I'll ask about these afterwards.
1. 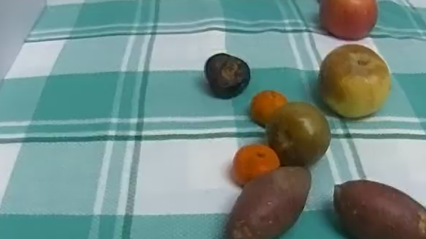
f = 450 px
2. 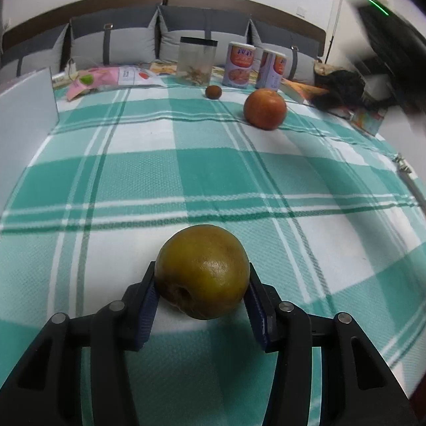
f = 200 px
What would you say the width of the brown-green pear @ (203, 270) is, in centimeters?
4.6cm.
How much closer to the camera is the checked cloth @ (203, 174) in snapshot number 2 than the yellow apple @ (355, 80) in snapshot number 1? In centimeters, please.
15.5cm.
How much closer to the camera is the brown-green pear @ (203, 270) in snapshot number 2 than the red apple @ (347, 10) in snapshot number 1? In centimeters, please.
36.3cm.
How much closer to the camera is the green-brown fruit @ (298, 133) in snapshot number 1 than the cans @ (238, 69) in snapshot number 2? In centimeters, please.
6.9cm.
